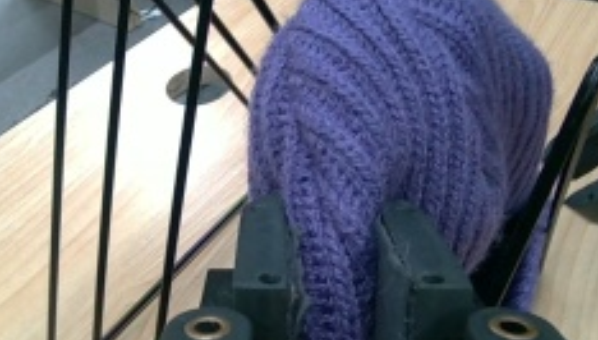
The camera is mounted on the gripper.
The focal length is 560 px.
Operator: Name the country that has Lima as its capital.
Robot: Lima is the capital of Peru.
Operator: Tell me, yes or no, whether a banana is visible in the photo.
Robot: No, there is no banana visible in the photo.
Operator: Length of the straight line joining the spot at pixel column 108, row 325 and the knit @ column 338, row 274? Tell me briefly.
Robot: Around 219 mm.
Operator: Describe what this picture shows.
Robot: A dark gripper is holding a purple knitted item above a light wood-grain surface, with several thin black rods or cables nearby.
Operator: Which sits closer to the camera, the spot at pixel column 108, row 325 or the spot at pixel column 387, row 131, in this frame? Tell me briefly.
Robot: The spot at pixel column 387, row 131 is closer.
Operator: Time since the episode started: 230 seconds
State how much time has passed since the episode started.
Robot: 230 seconds have passed since the episode started.
